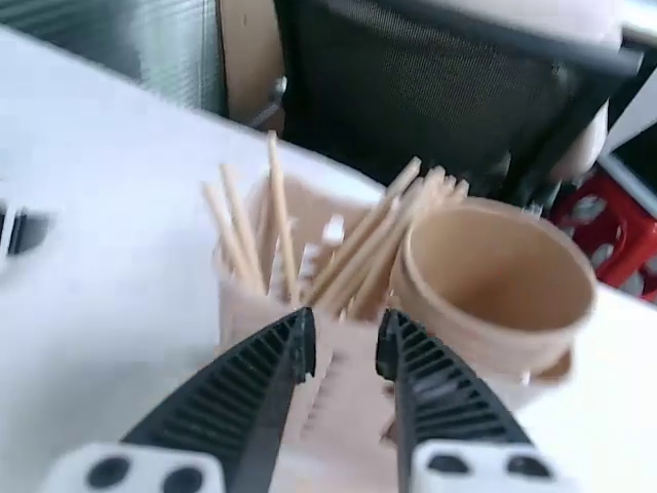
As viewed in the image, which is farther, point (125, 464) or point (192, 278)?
point (192, 278)

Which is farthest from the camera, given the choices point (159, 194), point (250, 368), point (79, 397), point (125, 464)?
point (159, 194)

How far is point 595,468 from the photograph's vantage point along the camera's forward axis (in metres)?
0.34

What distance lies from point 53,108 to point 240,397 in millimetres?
530

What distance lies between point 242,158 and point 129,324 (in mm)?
226

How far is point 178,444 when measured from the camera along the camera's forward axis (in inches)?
3.25

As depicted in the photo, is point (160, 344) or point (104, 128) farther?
point (104, 128)

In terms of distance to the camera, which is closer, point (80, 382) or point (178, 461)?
point (178, 461)

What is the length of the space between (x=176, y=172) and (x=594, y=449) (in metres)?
0.44

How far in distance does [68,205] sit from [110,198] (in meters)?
0.04

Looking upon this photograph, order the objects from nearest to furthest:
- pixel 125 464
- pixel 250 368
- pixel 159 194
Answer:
pixel 125 464 → pixel 250 368 → pixel 159 194

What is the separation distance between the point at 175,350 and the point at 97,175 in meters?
0.21

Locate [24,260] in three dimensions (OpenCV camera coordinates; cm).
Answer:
(-24.0, 1.6, 37.7)

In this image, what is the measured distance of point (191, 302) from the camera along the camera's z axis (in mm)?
376

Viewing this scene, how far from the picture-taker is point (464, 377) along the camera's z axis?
10.1 centimetres

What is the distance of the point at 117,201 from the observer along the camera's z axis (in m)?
0.44

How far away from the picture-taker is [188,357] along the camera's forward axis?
0.34m

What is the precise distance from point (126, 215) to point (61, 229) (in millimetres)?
54

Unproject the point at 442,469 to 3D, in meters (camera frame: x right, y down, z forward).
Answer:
(0.019, 0.037, 0.075)

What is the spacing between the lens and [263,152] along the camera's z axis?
52.4cm

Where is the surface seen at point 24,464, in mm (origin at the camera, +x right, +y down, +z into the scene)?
(-178, 134, 277)

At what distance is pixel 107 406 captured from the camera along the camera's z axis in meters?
0.31

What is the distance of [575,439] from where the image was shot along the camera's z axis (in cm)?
34.9
